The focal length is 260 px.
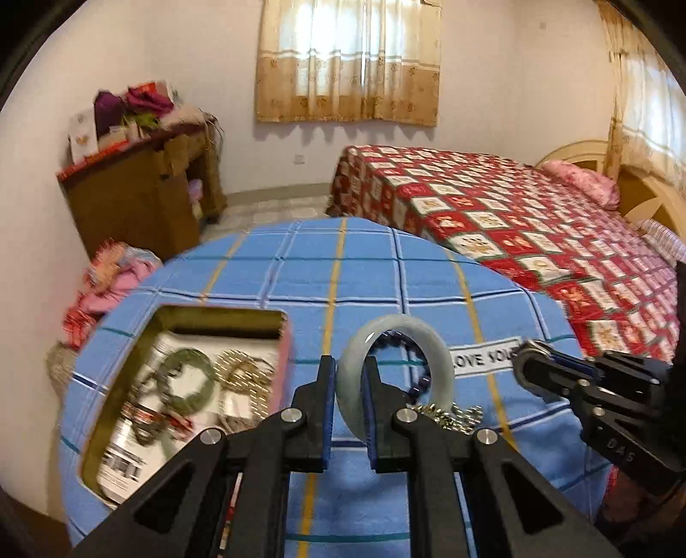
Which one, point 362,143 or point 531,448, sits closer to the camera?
point 531,448

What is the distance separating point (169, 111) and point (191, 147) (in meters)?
0.288

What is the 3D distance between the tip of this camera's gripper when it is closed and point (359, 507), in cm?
11.2

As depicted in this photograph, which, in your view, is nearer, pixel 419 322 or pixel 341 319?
pixel 419 322

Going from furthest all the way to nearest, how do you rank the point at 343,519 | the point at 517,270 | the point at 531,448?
the point at 517,270 > the point at 531,448 > the point at 343,519

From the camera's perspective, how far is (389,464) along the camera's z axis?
0.065 metres

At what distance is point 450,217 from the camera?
0.522 metres

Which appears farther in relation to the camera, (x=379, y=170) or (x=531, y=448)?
(x=379, y=170)

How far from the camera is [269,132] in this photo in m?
1.760

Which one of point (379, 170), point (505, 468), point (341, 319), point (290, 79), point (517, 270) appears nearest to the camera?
point (505, 468)

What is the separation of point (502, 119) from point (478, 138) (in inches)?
15.53

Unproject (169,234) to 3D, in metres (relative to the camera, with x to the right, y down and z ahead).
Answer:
(-0.794, -0.277, 0.973)

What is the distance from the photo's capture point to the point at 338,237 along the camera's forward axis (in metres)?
0.392

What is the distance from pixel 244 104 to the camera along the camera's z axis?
154.0 centimetres

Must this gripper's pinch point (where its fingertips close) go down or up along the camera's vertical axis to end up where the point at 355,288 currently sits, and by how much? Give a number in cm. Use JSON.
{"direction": "up", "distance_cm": 4.4}

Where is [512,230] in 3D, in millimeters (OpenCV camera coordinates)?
(362, -143, 480)

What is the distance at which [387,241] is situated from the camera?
1.273 ft

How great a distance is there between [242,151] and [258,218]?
0.617m

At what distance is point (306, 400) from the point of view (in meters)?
0.089

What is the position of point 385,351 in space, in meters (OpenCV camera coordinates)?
(0.038, 0.054, 0.249)

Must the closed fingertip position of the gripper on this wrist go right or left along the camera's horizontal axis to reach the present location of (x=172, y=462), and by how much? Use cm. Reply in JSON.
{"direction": "left", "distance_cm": 4.8}

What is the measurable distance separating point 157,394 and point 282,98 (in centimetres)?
211.0

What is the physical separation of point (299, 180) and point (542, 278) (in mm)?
2142

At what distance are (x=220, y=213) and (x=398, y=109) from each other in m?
1.688

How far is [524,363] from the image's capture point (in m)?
0.149

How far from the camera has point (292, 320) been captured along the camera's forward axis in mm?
275

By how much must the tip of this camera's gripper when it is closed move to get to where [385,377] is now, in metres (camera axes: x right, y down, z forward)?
(0.035, 0.039, 0.097)
